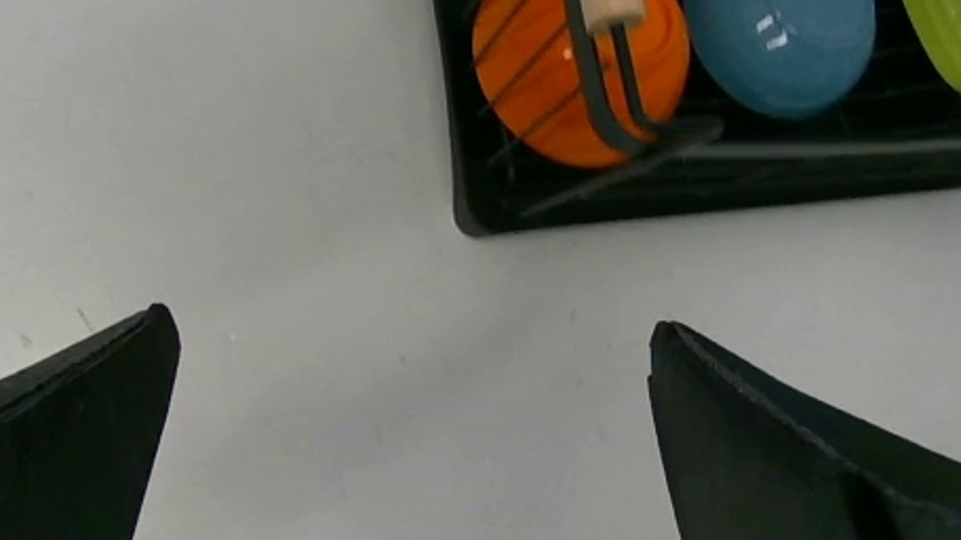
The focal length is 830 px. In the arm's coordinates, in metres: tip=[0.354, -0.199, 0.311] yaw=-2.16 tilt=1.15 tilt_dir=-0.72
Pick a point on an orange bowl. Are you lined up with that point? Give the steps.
Orange bowl: pixel (538, 104)
Where the gripper would land if lowered vertically: (276, 409)
Gap right in the picture: about 0.109 m
Gap up in the picture: about 0.144 m
Picture right, in the arm's axes = (cos(yaw), sin(yaw)) = (cos(-2.16), sin(-2.16)) = (-0.556, -0.831)
Picture up, in the arm's axes = (-sin(yaw), cos(yaw)) = (0.831, -0.556)
Move = gap right * picture right + gap up * picture up = 0.109 * (-0.556, -0.831) + 0.144 * (0.831, -0.556) = (0.059, -0.171) m
Goal = tip + move = (0.354, -0.199) + (0.059, -0.171) = (0.413, -0.370) m
Length of the move = sqrt(0.059^2 + (-0.171)^2) = 0.181 m
Lined up (within 0.02 m)? 0.181 >= 0.02, so no
